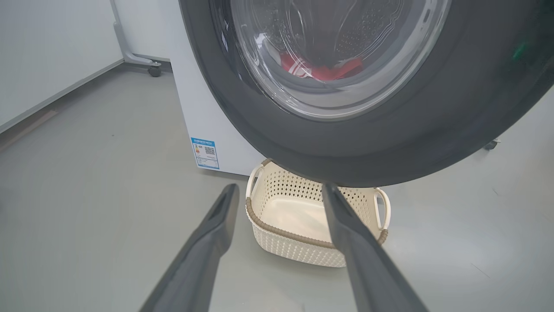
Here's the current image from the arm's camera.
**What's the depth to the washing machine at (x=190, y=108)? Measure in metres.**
about 0.444 m

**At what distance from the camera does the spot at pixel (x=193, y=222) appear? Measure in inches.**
about 19.2 in

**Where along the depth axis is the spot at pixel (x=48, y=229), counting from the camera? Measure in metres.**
about 0.432 m

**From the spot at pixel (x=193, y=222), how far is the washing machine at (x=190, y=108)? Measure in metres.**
about 0.257 m

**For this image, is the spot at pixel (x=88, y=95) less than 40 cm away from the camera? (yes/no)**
no

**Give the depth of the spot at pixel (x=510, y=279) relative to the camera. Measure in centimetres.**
about 45.2 cm

